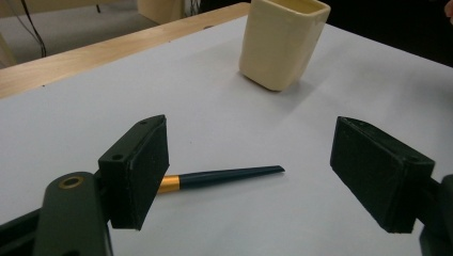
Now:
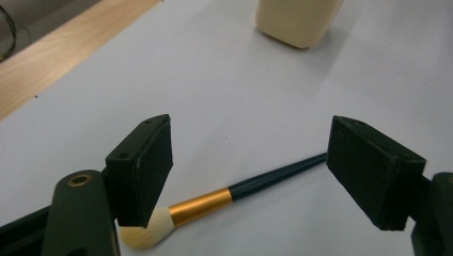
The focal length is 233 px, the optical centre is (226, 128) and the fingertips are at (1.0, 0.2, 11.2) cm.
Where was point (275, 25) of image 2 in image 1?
[252, 68]
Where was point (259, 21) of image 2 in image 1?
[241, 65]
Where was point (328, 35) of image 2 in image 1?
[298, 86]
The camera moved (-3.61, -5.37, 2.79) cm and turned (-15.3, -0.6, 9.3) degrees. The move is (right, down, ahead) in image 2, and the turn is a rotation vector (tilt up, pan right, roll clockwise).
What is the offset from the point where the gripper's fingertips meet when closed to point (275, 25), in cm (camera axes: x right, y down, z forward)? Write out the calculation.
In image 1: (252, 68)
Lens distortion: small
Without the rotation = (252, 68) rotated by (15.3, 0.6, -9.3) degrees = (241, -9)
Parallax in x = 241 - 275 = -34 px
Pixels from centre = 241 - 226 = 15 px
Depth = (focal length * move right - pixels from centre * move ahead) / parallax = (233 * (-3.61) - 15 * 2.79) / (-34) = (-841.13 - 41.85) / (-34) = -882.98 / (-34) = 26.0 cm
Right of the camera = (x - centre x) * depth / focal length = (275 - 226) * 26.0 / 233 = 5.5 cm
Down from the camera = (y - centre y) * depth / focal length = (25 - 128) * 26.0 / 233 = -11.5 cm
From the fingertips = (right, down, depth) - fingertips = (5.5, -11.5, 26.0) - (1.0, 0.2, 11.2) = (4.5, -11.7, 14.8) cm
Would the fingertips close on that exact spot? no
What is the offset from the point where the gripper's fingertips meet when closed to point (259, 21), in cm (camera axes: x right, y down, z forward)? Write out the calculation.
In image 1: (241, 65)
Lens distortion: small
Without the rotation = (241, 65) rotated by (15.3, 0.6, -9.3) degrees = (228, -11)
Parallax in y = -11 - 21 = -32 px
Pixels from centre = -11 - 128 = -139 px
Depth = (focal length * move down - pixels from centre * move ahead) / parallax = (233 * (-5.37) - (-139) * 2.79) / (-32) = (-1251.21 - (-387.81)) / (-32) = -863.4 / (-32) = 27.0 cm
Right of the camera = (x - centre x) * depth / focal length = (259 - 226) * 27.0 / 233 = 3.8 cm
Down from the camera = (y - centre y) * depth / focal length = (21 - 128) * 27.0 / 233 = -12.4 cm
From the fingertips = (right, down, depth) - fingertips = (3.8, -12.4, 27.0) - (1.0, 0.2, 11.2) = (2.8, -12.6, 15.8) cm
Would the fingertips close on that exact spot? no
